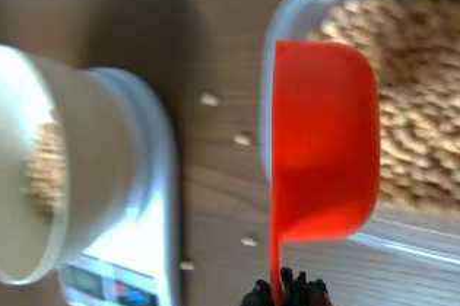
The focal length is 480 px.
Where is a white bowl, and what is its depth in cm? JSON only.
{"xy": [18, 86], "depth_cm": 37.4}
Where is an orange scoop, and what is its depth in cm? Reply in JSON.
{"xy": [326, 115], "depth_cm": 11.9}
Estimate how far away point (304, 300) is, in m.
0.082
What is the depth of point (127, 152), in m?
0.335
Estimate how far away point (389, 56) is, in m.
0.207
